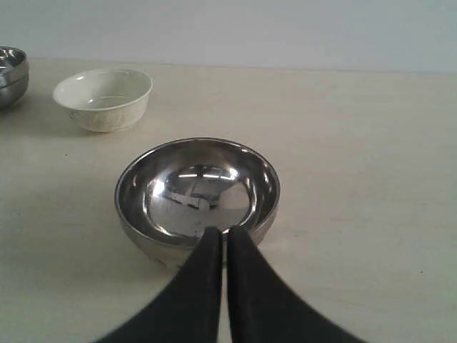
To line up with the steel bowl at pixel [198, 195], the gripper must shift left.
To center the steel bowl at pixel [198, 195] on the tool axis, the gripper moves 2.6 centimeters left and 8.6 centimeters down.
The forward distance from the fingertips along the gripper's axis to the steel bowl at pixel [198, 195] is 21.2 centimeters.
